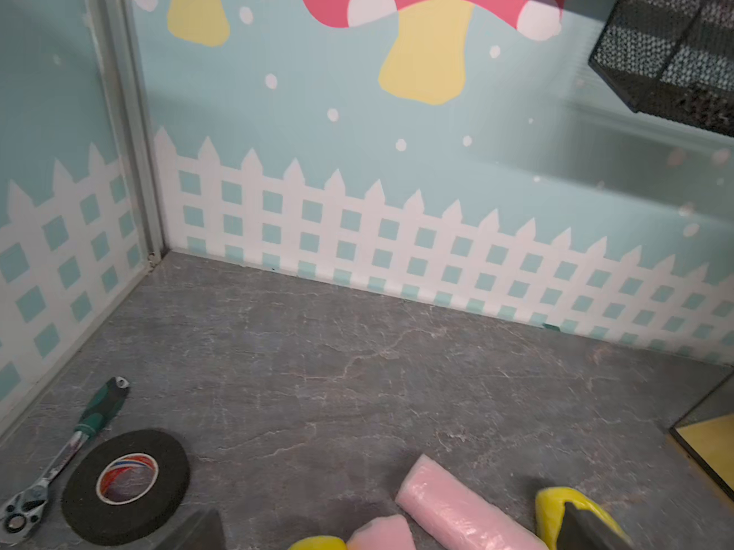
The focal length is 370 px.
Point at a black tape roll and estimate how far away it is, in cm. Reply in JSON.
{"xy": [114, 520], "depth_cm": 29.0}
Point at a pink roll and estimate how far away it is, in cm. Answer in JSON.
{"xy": [497, 548], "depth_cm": 31.7}
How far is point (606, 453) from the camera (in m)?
0.474
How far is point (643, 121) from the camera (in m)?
0.490
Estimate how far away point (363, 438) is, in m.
0.415
